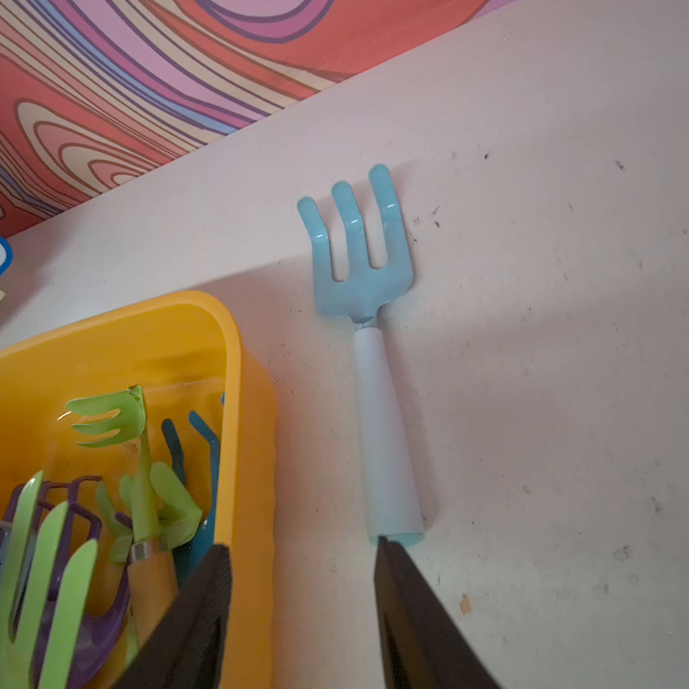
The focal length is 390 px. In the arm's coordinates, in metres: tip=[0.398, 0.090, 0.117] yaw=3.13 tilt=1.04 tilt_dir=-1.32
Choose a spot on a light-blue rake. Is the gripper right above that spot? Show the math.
Light-blue rake: pixel (371, 357)
Spot straight below the gripper: (403, 574)
Gap right in the picture ≈ -0.002 m
Gap up in the picture ≈ 0.096 m
Picture right, in the arm's axes = (cos(yaw), sin(yaw)) = (cos(3.13), sin(3.13)) = (-1.000, 0.012)
Picture up, in the arm's axes = (-sin(yaw), cos(yaw)) = (-0.012, -1.000)
Move = gap right · picture right + gap up · picture up = -0.002 · (-1.000, 0.012) + 0.096 · (-0.012, -1.000) = (0.001, -0.096) m
Goal = tip + move = (0.398, 0.090) + (0.001, -0.096) = (0.399, -0.006) m
Distance to move = √(0.001² + (-0.096)²) = 0.096 m
Lined up (within 0.02 m)? 0.096 ≥ 0.02, so no
